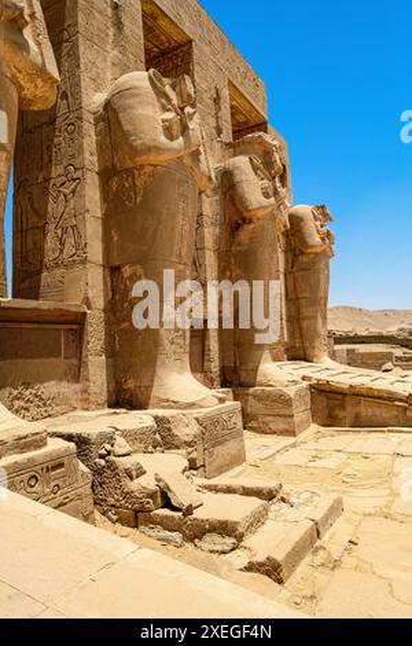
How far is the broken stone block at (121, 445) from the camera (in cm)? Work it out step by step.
Edge pixels: (117, 434), (117, 456)
True size ≈ 13.7 cm
Apparent size = 456 - 434 = 22 px
Focal length ≈ 490 px
Distance from the camera = focal length * true size / apparent size = 490 * 13.7 / 22 = 305.1 cm
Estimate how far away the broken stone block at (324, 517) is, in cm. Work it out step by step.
Edge pixels: (342, 498), (316, 530)
True size ≈ 24.3 cm
Apparent size = sqrt((342 - 316)^2 + (530 - 498)^2) = 41 px
Distance from the camera = focal length * true size / apparent size = 490 * 24.3 / 41 = 290.4 cm
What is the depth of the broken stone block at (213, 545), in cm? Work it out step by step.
Edge pixels: (195, 539), (237, 548)
True size ≈ 21.2 cm
Apparent size = sqrt((237 - 195)^2 + (548 - 539)^2) = 43 px
Distance from the camera = focal length * true size / apparent size = 490 * 21.2 / 43 = 241.6 cm
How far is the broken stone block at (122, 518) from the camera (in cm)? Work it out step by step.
Edge pixels: (104, 515), (136, 520)
True size ≈ 18.0 cm
Apparent size = sqrt((136 - 104)^2 + (520 - 515)^2) = 32 px
Distance from the camera = focal length * true size / apparent size = 490 * 18.0 / 32 = 275.6 cm
